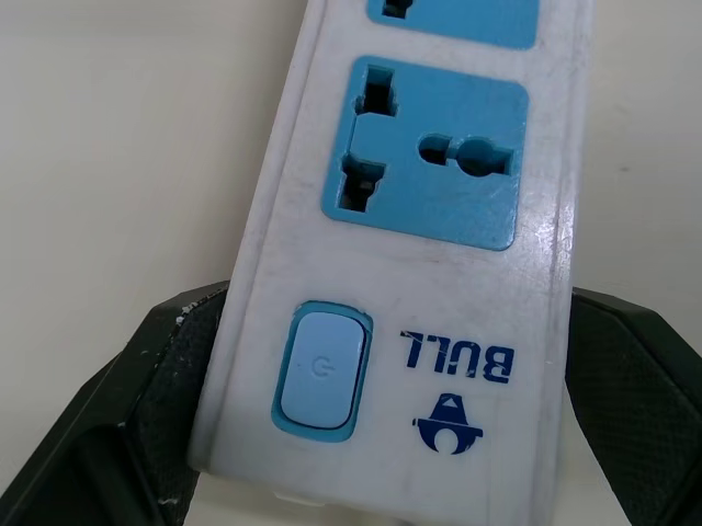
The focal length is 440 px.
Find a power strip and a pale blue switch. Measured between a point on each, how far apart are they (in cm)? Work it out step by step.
Power strip: at (388, 362), depth ≈ 7.1 cm
Pale blue switch: at (327, 345), depth ≈ 7.2 cm
Difference across the image ≈ 1.0 cm
Depth difference = 7.2 − 7.1 = 0.1 cm
Straight-line distance = √(difference across the image² + depth difference²) = √(1.0² + 0.1²) = 1.0 cm
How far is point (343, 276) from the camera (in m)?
0.07
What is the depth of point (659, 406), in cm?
6.2
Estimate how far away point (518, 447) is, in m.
0.07
